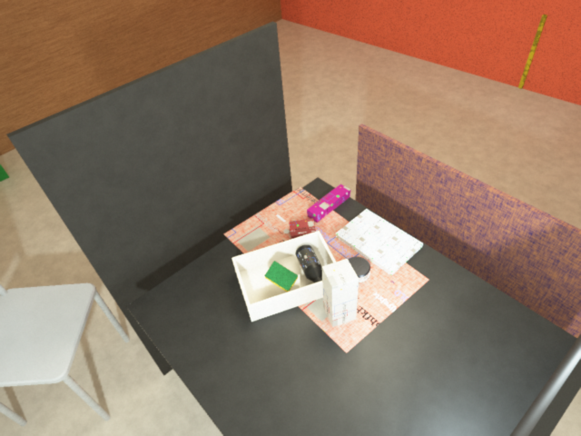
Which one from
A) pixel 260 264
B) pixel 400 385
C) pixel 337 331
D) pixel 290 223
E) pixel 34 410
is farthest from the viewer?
pixel 34 410

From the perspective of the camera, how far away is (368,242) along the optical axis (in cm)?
145.1

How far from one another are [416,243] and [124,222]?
3.205 feet

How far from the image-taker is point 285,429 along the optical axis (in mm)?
1068

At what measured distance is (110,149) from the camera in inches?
49.62

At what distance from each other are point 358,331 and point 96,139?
3.054 ft

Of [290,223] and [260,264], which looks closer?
[260,264]

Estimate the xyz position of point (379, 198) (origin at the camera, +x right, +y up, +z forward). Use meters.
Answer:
(0.400, 0.088, 1.931)

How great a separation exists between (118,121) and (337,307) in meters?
0.821

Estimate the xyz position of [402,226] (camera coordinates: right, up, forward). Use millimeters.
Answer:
(501, -39, 1910)

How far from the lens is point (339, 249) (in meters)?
1.460

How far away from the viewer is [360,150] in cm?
184.9

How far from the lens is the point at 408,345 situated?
1199 mm

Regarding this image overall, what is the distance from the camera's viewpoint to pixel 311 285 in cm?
127.3

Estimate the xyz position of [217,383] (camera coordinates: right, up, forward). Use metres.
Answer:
(-0.199, -0.451, 1.163)

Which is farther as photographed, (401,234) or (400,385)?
(401,234)

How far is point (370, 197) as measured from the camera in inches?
77.67

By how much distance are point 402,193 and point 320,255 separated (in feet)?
1.829

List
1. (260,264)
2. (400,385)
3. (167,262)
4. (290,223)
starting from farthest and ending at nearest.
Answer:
(167,262), (290,223), (260,264), (400,385)

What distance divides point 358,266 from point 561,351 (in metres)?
0.593

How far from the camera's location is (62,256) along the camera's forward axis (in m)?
2.609

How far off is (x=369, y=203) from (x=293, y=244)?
707 millimetres

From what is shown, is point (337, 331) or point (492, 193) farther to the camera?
point (492, 193)
